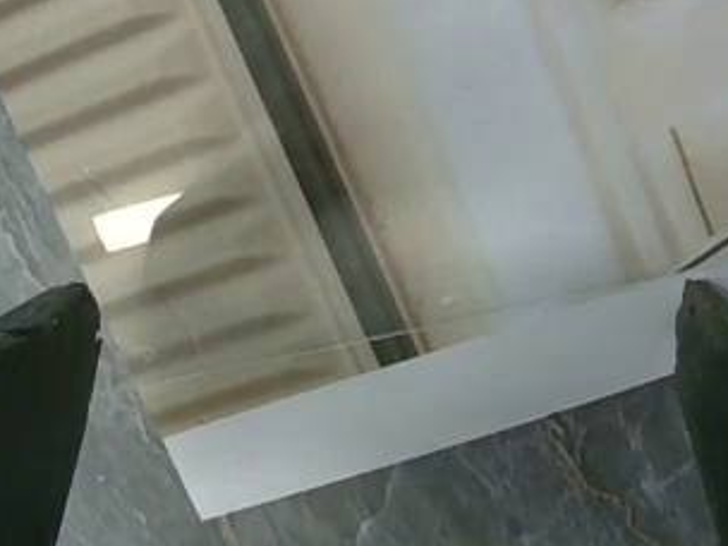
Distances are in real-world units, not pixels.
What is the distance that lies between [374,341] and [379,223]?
1.9 centimetres

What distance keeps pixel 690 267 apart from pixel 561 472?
3.9cm

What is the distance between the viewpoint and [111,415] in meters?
0.18

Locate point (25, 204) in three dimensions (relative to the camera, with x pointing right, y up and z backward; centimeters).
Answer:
(-5.6, 1.2, -17.1)

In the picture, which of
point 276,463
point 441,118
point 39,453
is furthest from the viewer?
point 276,463

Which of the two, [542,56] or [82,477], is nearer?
[542,56]

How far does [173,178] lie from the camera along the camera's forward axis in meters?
0.16

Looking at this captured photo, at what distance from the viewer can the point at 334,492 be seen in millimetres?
175

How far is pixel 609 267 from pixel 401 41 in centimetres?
4.5

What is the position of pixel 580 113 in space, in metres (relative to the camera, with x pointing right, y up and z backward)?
(0.031, 0.023, -0.147)

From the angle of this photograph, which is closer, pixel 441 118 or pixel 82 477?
pixel 441 118

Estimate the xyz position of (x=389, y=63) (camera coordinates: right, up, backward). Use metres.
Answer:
(0.004, 0.031, -0.149)

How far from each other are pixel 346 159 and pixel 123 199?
3.7 centimetres

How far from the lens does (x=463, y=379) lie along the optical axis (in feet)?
0.54

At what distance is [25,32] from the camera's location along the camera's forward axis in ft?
0.52

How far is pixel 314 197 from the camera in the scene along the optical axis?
0.16 meters

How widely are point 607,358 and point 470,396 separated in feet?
0.07

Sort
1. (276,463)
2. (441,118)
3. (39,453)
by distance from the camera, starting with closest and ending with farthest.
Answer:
(39,453) < (441,118) < (276,463)

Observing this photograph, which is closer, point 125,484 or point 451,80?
point 451,80

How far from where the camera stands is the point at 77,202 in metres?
0.17

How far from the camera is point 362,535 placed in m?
0.17

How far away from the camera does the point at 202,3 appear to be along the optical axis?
15.2 cm
